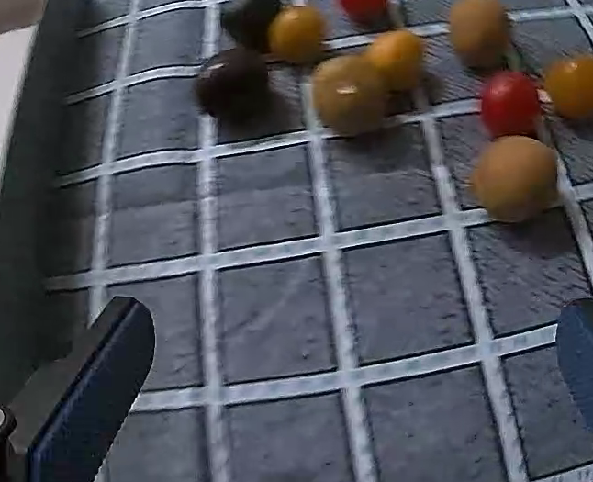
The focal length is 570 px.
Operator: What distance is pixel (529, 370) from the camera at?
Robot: 14.6 cm
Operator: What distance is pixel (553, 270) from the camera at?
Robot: 15.8 cm
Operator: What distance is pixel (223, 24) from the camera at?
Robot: 20.8 cm
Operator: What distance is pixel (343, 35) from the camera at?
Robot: 21.4 cm
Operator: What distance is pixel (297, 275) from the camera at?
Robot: 17.2 cm
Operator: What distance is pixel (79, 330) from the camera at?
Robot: 17.4 cm
